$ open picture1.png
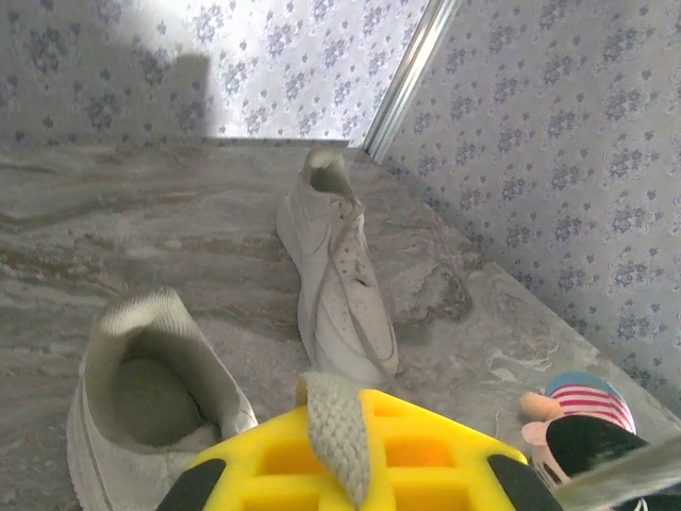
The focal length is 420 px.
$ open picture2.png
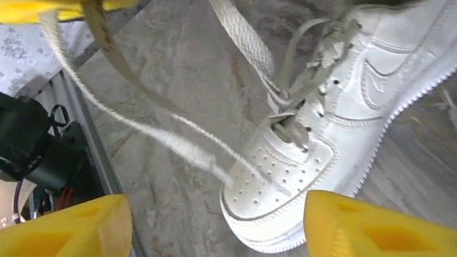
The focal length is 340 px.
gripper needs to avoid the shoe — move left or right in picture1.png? Right.
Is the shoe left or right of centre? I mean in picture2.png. Right.
